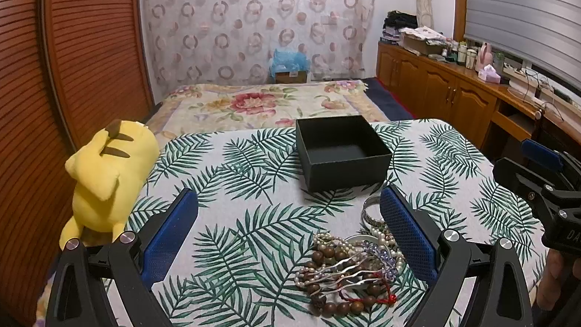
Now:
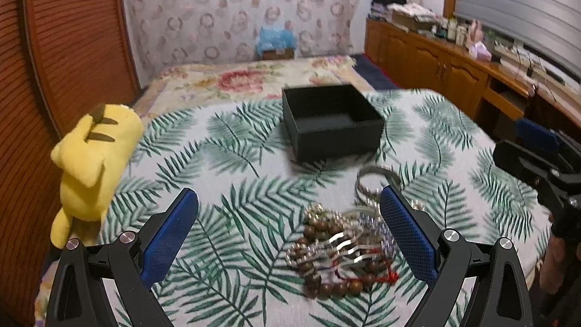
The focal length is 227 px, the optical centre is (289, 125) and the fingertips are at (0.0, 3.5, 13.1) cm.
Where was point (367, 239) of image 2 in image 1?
[370, 264]
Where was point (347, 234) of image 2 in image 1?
[351, 259]
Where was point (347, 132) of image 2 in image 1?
[356, 164]
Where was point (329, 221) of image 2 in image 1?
[335, 247]
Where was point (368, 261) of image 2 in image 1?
[369, 284]
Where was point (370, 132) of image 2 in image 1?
[378, 163]
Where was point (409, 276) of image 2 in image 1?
[407, 298]
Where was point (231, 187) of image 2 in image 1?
[246, 213]
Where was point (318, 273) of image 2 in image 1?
[324, 294]
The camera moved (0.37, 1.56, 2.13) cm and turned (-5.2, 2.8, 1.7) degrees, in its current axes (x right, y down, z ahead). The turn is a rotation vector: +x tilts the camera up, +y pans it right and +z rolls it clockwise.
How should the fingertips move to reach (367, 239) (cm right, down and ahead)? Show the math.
Same point in image 1: (370, 264)
Lens distortion: too large to triangulate
Depth ~ 19.2 cm
Right of the camera ~ 7.6 cm
Down from the camera ~ 11.1 cm
From the fingertips = (right, down, depth) - fingertips = (7.6, 11.1, 19.2) - (0.0, 3.5, 13.1) = (7.6, 7.6, 6.1) cm
Between the fingers? no
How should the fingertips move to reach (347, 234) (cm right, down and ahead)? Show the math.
Same point in image 1: (351, 259)
Lens distortion: too large to triangulate
Depth ~ 20.1 cm
Right of the camera ~ 5.7 cm
Down from the camera ~ 10.8 cm
From the fingertips = (right, down, depth) - fingertips = (5.7, 10.8, 20.1) - (0.0, 3.5, 13.1) = (5.7, 7.3, 7.0) cm
Between the fingers? no
